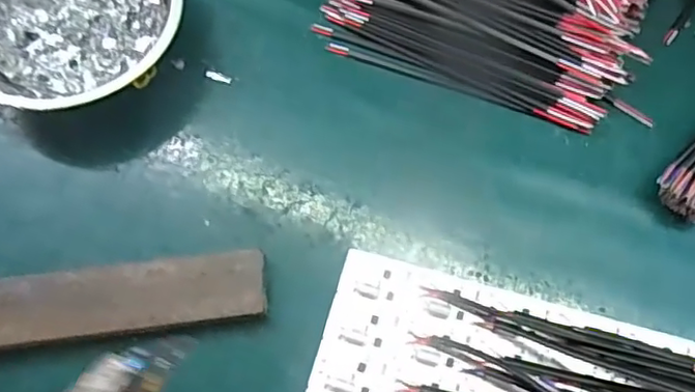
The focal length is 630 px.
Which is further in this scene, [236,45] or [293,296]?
[236,45]

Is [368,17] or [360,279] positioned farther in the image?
[368,17]

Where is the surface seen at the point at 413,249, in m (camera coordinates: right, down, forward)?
(0.039, 0.030, 0.363)

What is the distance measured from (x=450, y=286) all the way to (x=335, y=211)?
7.9 centimetres

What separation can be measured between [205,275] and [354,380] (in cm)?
9.6

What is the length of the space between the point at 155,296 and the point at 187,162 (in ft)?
0.264

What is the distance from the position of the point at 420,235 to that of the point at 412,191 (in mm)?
28

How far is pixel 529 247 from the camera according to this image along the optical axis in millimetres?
358

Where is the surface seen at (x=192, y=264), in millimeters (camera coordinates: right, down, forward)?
(-82, 36, 351)

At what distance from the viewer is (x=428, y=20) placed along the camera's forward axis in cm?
39.0

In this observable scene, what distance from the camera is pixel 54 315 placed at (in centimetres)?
33.9

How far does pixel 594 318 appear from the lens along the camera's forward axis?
34.4 centimetres

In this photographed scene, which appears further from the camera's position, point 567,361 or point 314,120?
point 314,120

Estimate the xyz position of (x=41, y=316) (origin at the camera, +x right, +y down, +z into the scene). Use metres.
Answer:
(-0.153, 0.060, 0.340)

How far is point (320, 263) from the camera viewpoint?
360mm

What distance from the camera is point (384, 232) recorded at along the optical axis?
0.366m

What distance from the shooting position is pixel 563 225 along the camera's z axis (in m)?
0.361

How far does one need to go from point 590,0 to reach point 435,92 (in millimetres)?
109

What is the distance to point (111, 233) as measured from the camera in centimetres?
36.8

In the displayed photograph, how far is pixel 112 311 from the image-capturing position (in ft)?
1.107

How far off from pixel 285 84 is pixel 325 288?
0.430 feet
